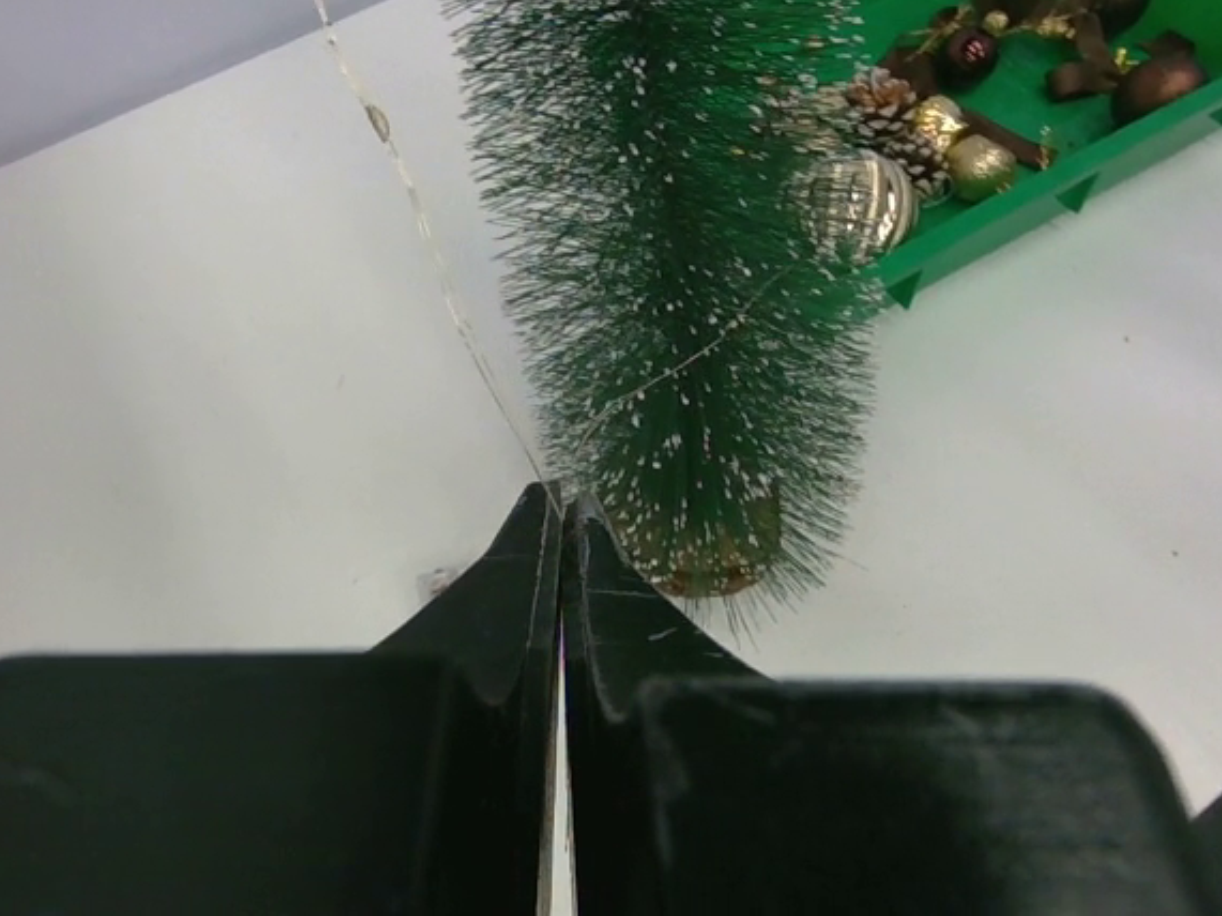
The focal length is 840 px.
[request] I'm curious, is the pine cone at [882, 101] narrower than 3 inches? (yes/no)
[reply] yes
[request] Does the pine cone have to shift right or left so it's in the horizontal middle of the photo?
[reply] left
